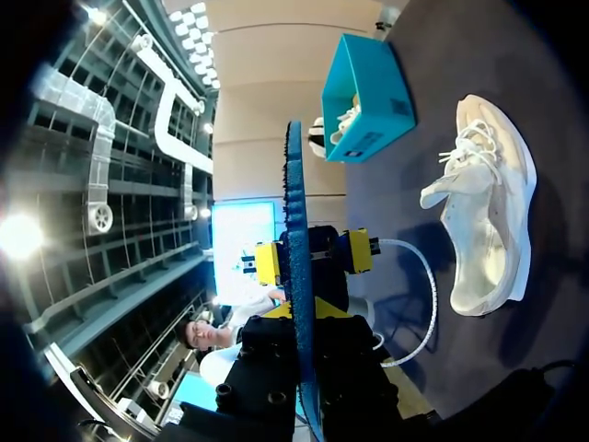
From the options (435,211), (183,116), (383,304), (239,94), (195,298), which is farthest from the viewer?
(195,298)

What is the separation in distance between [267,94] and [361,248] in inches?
92.86

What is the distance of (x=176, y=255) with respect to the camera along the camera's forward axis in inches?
207.21

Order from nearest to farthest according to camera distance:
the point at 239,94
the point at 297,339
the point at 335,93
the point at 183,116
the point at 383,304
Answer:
the point at 297,339 < the point at 383,304 < the point at 335,93 < the point at 239,94 < the point at 183,116

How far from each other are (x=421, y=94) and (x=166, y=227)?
6.513 meters

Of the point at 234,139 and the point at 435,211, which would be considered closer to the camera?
the point at 435,211

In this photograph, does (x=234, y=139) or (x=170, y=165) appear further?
(x=170, y=165)

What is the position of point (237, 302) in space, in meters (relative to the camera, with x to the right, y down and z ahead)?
(-0.715, 0.780, 1.795)

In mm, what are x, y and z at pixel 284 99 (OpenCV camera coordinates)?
(-262, -1464, 1890)

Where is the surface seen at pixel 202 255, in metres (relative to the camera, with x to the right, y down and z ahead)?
(-3.635, 0.998, 5.938)

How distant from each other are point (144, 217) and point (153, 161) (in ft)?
5.051

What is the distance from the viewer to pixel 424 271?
0.369 meters

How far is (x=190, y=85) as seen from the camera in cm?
383.3

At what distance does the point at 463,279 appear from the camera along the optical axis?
17.4 cm

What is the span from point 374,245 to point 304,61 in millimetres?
2368

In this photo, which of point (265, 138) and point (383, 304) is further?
point (265, 138)

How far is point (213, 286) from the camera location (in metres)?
6.204

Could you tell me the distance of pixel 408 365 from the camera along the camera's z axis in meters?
0.374

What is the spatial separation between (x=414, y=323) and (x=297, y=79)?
2.572m

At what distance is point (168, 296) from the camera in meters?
4.448

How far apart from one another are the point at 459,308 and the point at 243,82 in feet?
8.676

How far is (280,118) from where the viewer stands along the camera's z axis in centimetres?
190.8

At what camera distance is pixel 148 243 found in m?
4.060
